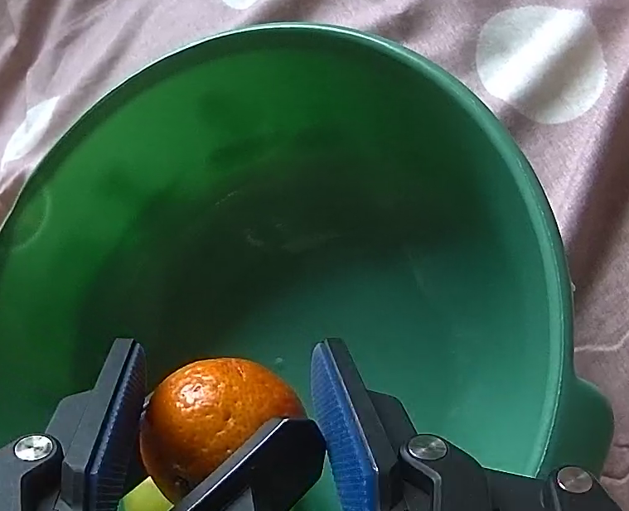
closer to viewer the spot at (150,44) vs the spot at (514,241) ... spot at (514,241)
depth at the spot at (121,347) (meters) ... 0.108
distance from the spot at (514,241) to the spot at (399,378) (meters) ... 0.074
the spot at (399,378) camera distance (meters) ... 0.180
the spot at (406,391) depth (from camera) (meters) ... 0.178
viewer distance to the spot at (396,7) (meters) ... 0.237
